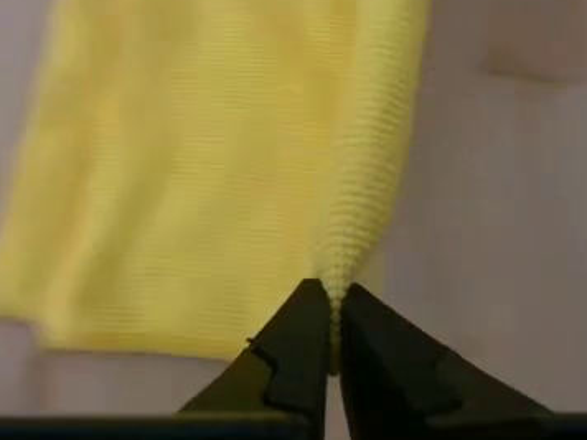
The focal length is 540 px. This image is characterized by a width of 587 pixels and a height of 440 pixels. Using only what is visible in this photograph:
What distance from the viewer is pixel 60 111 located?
19.0 centimetres

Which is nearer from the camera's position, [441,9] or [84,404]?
[84,404]

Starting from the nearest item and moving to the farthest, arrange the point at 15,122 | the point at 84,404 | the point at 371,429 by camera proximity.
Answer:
1. the point at 371,429
2. the point at 84,404
3. the point at 15,122

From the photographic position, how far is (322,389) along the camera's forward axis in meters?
0.066

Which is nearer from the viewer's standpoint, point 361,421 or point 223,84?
point 361,421

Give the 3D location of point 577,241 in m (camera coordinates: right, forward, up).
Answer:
(0.096, 0.182, -0.007)

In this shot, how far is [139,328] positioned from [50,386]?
1.34 inches

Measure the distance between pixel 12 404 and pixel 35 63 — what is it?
12.0cm

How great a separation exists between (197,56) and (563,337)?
15.9 centimetres

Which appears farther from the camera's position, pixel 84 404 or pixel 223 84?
pixel 223 84

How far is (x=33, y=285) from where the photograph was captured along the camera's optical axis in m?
0.177

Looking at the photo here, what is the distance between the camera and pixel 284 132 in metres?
0.188

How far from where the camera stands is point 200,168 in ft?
0.605

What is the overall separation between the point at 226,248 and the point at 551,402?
0.115 m

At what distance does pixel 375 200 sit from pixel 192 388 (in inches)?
3.94

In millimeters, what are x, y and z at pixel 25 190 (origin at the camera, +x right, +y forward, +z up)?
(-94, 183, 10)

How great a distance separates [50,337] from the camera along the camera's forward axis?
0.559ft

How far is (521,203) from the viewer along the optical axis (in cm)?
18.5

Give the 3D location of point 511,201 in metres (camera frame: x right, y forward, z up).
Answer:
(0.075, 0.185, 0.006)

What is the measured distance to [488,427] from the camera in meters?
0.044

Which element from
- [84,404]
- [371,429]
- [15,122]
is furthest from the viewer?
[15,122]

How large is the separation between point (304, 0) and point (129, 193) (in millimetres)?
96

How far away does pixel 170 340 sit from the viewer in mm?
171
